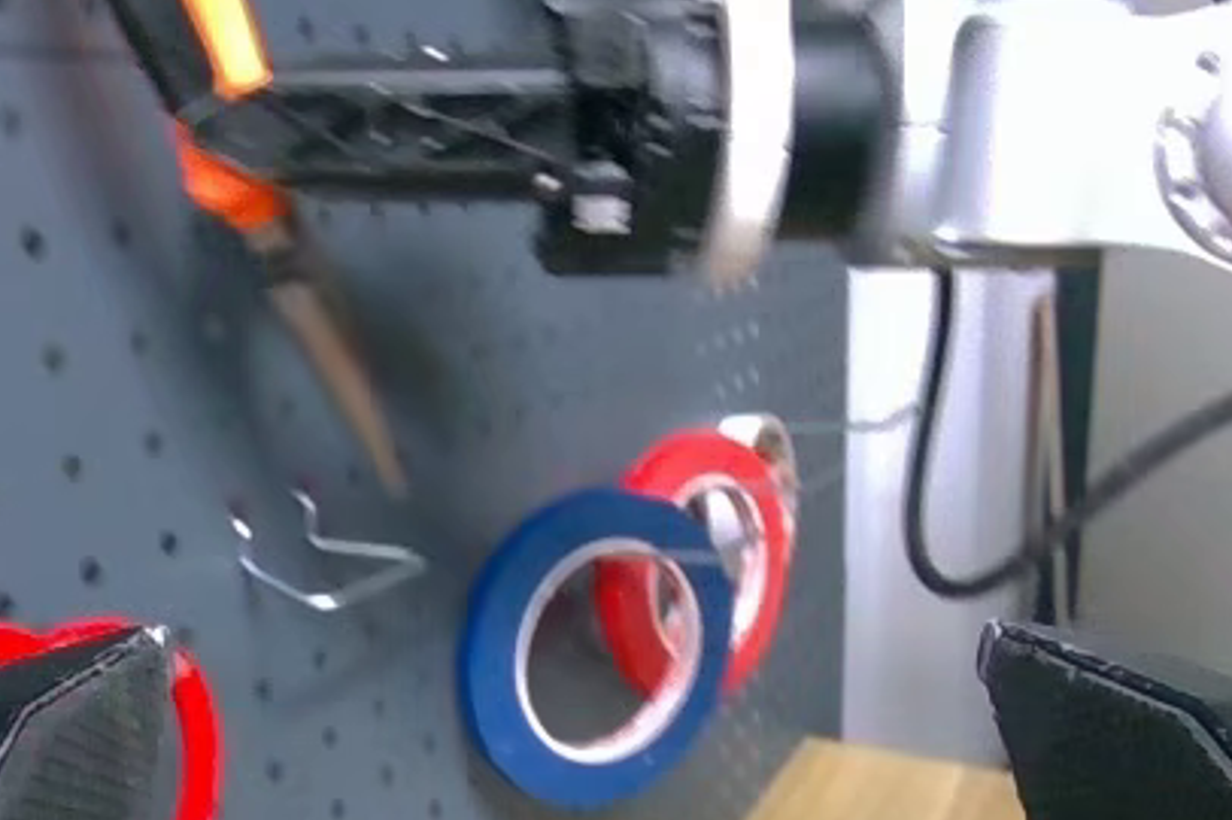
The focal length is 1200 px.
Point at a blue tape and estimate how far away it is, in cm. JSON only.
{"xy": [584, 526], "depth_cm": 40.4}
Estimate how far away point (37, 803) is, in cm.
7.7
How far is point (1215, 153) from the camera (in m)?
0.23
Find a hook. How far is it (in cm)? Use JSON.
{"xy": [402, 563], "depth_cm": 35.7}
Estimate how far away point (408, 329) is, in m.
0.35
